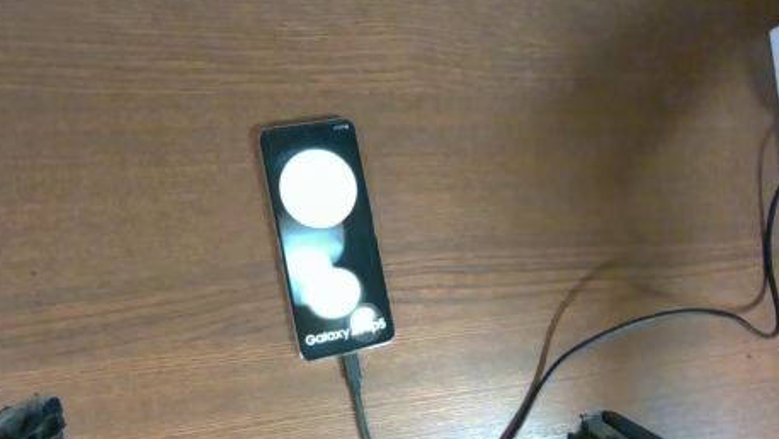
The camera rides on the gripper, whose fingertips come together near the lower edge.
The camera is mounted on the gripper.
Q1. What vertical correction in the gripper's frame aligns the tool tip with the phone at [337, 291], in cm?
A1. Move 13.4 cm down.

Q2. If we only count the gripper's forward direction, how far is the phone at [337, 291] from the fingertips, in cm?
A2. 26.7 cm along the approach axis.

